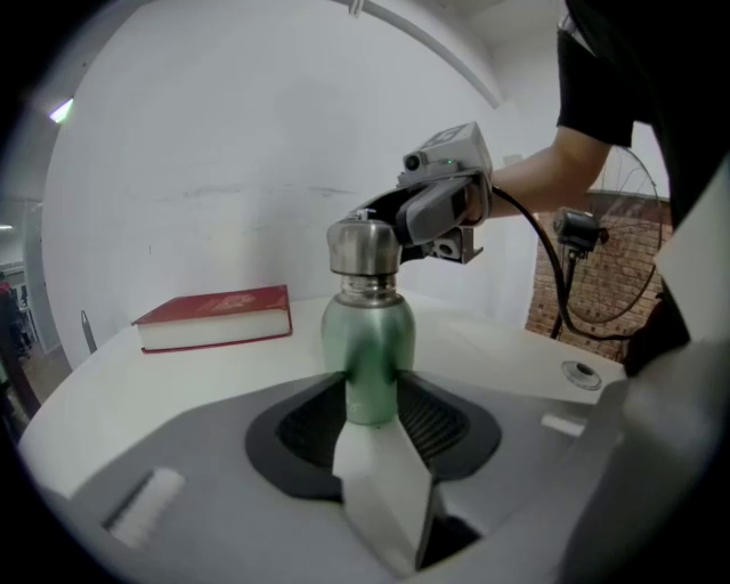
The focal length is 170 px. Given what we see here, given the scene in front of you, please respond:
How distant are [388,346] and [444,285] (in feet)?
2.233

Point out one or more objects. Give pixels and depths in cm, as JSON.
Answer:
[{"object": "pale green metal bottle", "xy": [368, 341], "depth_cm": 11.2}]

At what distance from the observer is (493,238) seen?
2.627 ft

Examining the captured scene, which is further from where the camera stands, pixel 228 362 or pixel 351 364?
pixel 228 362

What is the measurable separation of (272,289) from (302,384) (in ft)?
1.078

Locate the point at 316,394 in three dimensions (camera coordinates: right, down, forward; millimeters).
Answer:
(-27, 56, 82)

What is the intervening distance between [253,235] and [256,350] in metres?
0.273

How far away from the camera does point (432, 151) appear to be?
0.485 feet

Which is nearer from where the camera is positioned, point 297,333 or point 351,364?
point 351,364

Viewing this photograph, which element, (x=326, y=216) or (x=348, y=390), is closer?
(x=348, y=390)

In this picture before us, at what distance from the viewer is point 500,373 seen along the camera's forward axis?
16.8cm

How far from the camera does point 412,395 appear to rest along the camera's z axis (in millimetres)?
96

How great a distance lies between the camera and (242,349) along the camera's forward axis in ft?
0.717

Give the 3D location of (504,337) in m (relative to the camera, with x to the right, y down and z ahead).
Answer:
(0.236, 0.081, 0.243)

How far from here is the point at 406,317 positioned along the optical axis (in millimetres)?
116

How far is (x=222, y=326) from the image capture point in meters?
0.212

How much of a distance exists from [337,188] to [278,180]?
5.91 inches

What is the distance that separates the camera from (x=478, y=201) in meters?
0.141
